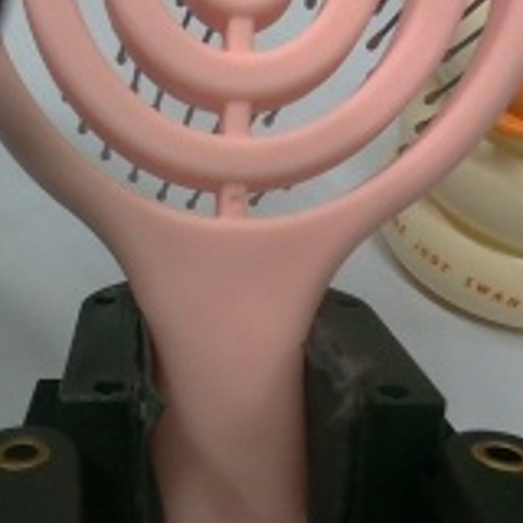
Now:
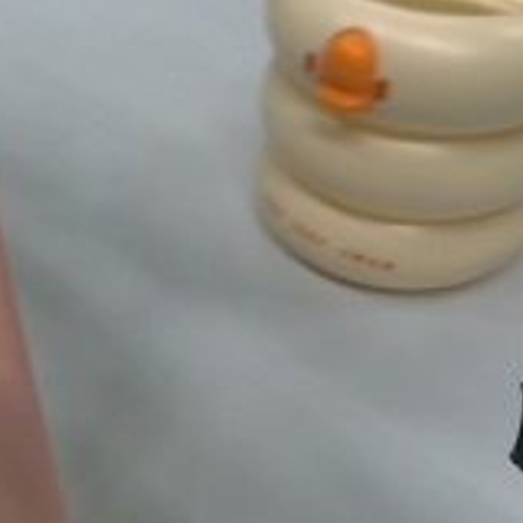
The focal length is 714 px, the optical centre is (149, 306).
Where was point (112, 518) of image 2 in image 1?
hidden
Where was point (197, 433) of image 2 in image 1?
hidden
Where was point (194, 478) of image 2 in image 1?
hidden
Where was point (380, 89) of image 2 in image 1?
out of view
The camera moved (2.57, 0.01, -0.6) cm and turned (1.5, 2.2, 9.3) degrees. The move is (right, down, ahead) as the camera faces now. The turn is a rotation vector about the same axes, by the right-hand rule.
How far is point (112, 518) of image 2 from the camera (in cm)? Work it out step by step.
In image 1: hidden, so can't triangulate
Depth ~ 20.1 cm
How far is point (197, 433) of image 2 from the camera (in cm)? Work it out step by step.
In image 1: hidden, so can't triangulate
Depth ~ 21.8 cm
